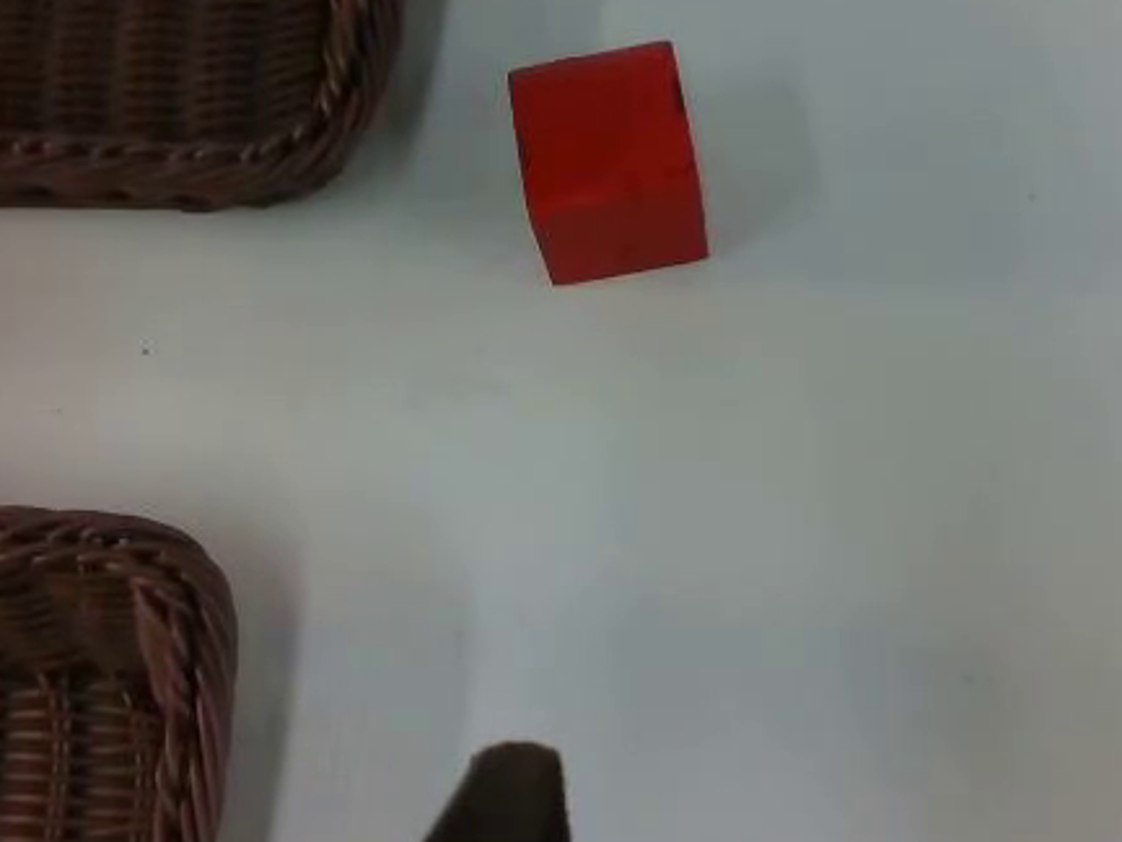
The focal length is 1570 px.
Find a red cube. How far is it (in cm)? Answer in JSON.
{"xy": [605, 146], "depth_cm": 44.5}
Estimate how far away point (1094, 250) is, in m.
0.471
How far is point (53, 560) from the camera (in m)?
0.399
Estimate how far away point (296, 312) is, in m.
0.493
